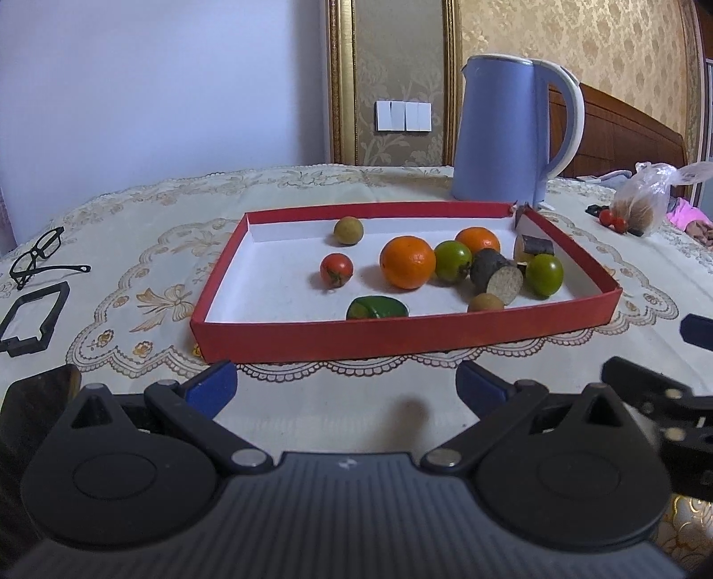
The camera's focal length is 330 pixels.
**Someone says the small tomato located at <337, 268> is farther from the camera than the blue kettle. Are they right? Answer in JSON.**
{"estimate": "no"}

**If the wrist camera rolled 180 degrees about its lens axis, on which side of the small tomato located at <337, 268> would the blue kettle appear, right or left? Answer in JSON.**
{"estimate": "left"}

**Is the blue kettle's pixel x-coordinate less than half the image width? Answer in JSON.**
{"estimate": "no"}

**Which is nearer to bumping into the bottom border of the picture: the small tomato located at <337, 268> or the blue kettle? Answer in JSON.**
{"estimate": "the small tomato"}

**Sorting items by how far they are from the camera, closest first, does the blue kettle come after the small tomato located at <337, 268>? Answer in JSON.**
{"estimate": "yes"}

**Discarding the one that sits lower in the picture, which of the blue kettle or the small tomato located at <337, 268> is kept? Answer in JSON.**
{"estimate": "the blue kettle"}

